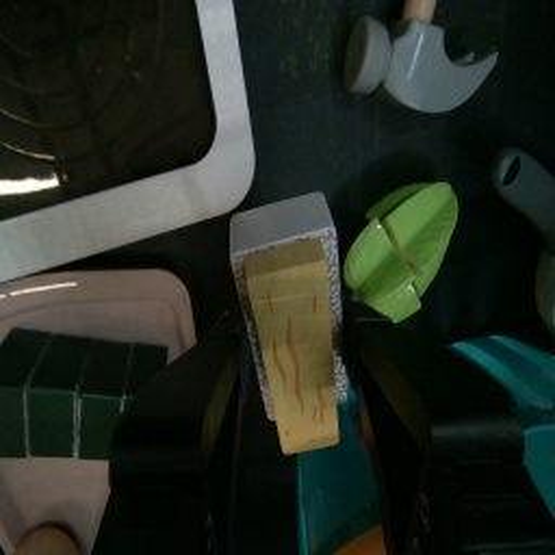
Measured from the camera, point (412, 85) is 16.5 cm away.
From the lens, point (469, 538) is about 6.3 cm away.
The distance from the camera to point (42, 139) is 13.3 cm.
